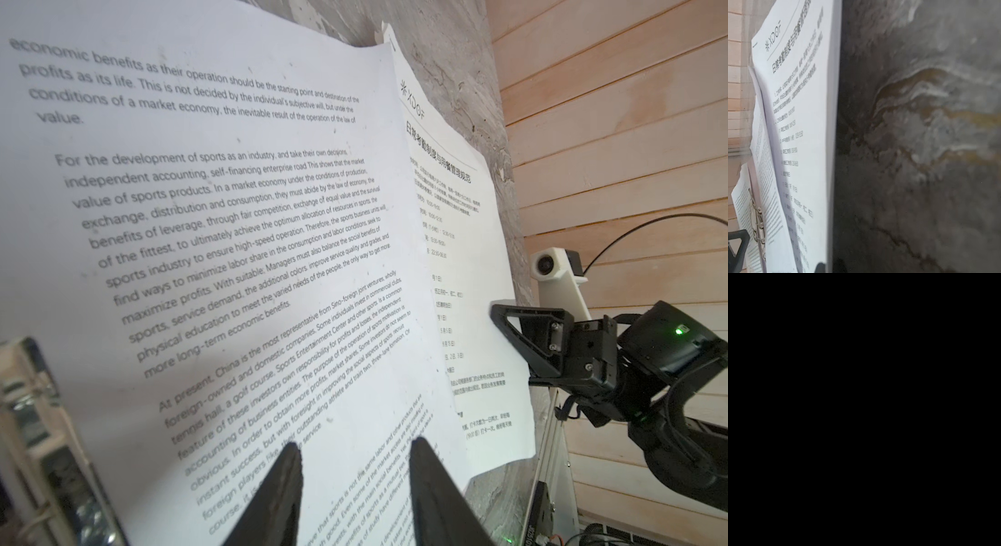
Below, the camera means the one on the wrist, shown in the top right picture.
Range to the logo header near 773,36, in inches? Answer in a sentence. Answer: The logo header near 773,36 has a depth from the camera of 7.4 inches.
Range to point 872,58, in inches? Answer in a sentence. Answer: Point 872,58 has a depth from the camera of 3.4 inches.
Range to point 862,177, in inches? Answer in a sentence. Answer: Point 862,177 has a depth from the camera of 3.9 inches.
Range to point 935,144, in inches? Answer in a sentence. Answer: Point 935,144 has a depth from the camera of 2.6 inches.
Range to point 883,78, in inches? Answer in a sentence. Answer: Point 883,78 has a depth from the camera of 3.2 inches.
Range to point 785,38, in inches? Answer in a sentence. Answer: Point 785,38 has a depth from the camera of 6.4 inches.
